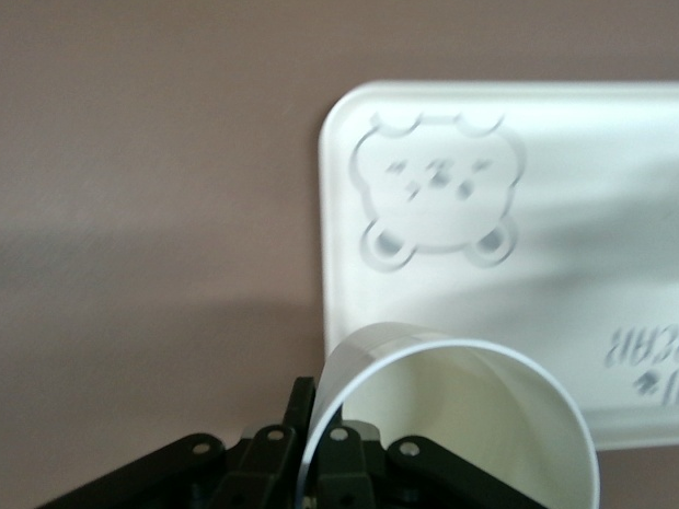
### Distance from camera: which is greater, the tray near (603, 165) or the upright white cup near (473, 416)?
the tray

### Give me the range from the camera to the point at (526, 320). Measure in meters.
0.260 metres

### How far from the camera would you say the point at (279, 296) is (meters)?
0.250 metres

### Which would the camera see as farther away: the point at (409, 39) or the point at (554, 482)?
the point at (409, 39)

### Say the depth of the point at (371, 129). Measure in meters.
0.242 metres

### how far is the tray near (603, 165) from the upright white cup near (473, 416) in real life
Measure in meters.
0.182 metres

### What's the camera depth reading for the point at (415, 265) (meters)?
0.251 metres

